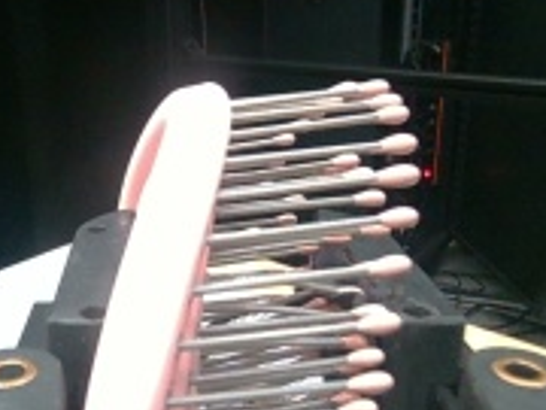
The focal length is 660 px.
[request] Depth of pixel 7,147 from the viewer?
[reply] 132.1 cm
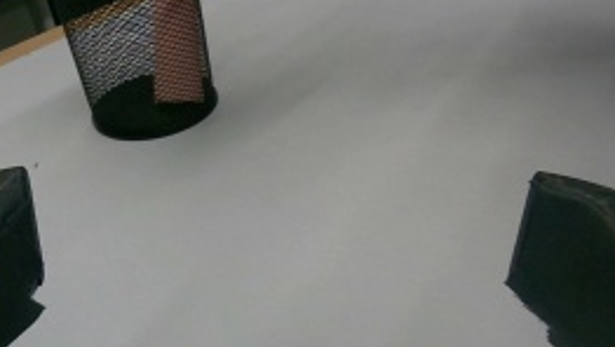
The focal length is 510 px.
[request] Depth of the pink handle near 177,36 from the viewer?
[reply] 28.7 cm
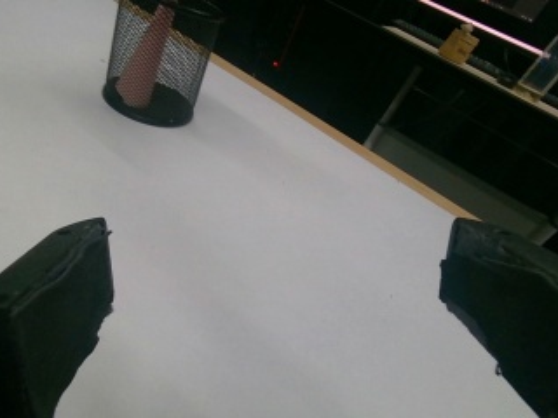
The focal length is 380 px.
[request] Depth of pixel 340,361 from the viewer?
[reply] 20.9 cm
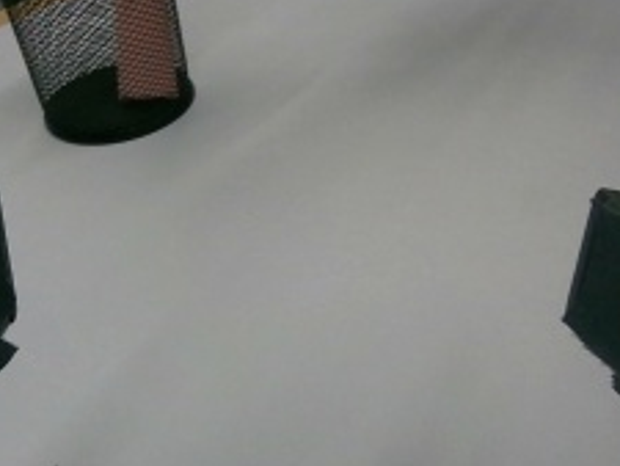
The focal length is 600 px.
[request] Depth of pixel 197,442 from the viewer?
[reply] 16.6 cm
